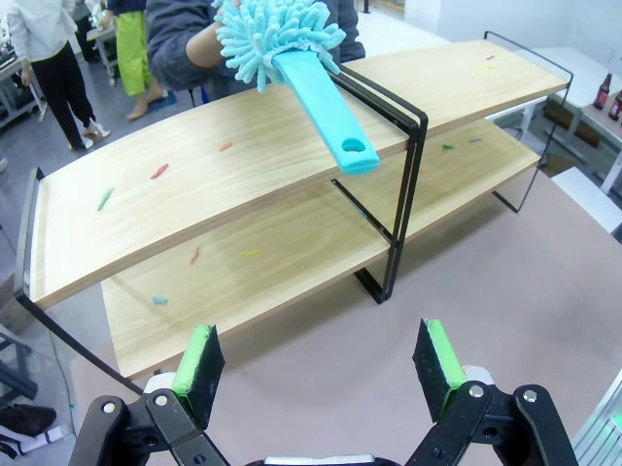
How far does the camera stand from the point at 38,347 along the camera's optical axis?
4.698ft

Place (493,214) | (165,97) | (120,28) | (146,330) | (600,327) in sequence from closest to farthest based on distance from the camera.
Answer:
(146,330) < (600,327) < (493,214) < (120,28) < (165,97)

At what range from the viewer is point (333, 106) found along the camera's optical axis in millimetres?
217

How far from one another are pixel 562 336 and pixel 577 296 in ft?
0.365

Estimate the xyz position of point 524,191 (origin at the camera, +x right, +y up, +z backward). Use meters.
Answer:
(0.529, 0.116, -0.764)

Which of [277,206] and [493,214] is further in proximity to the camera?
[493,214]

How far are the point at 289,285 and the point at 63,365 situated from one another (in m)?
1.640

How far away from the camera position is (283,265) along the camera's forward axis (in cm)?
47.0

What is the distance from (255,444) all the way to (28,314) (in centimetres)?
187.7

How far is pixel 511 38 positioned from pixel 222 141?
2.321 metres

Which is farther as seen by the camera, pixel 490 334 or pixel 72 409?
pixel 72 409

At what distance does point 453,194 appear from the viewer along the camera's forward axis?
537 mm

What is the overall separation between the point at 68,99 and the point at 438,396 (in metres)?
3.231

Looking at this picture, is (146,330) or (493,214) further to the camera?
(493,214)

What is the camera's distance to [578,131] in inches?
92.52

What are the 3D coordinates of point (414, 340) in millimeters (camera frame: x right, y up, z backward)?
(172, -171, -558)

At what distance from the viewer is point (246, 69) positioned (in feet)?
0.877

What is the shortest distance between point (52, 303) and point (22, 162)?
3770 millimetres

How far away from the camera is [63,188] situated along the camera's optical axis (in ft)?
1.069

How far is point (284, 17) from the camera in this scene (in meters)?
0.247

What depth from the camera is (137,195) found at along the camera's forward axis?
30.6 centimetres

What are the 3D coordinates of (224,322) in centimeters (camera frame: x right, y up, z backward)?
(-10.7, -10.4, -41.8)

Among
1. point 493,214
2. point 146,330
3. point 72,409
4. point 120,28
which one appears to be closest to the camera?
point 146,330
